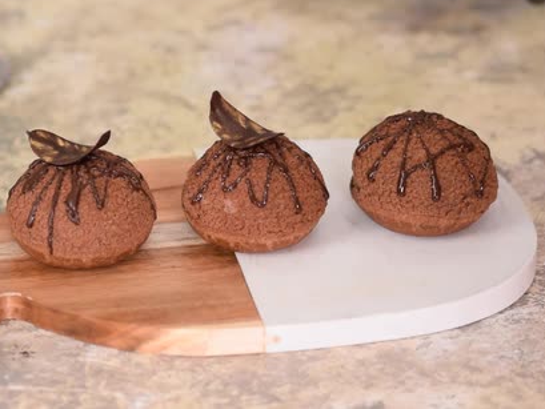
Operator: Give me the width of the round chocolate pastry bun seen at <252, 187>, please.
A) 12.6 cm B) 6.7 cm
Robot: B)
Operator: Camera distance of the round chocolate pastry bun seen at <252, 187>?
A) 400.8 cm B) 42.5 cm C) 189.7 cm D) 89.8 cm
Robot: D)
